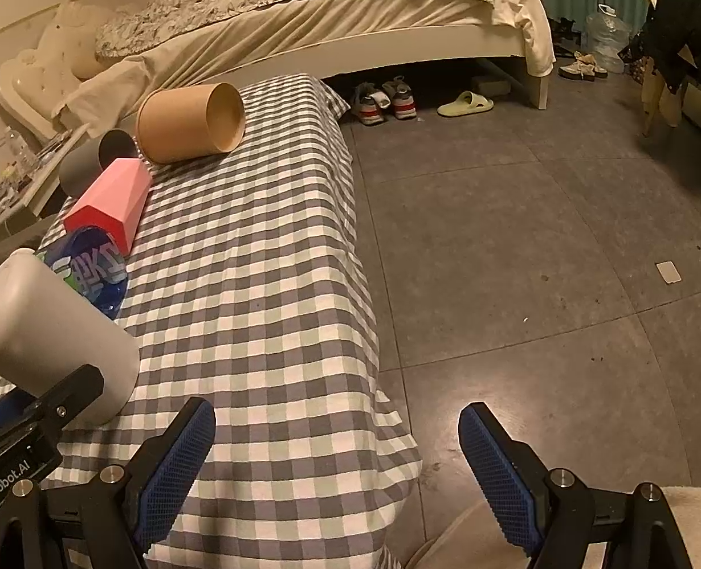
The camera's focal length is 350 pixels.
viewer distance to pixel (x=384, y=164) (cm): 110.1
sensor-to-pixel (x=194, y=338) distance (cm): 19.2
spatial distance pixel (x=259, y=303) to pixel (x=532, y=431) (cm): 59.7
pixel (x=259, y=303) depth from viewpoint (cm): 19.8
depth of pixel (x=518, y=39) (cm): 95.8
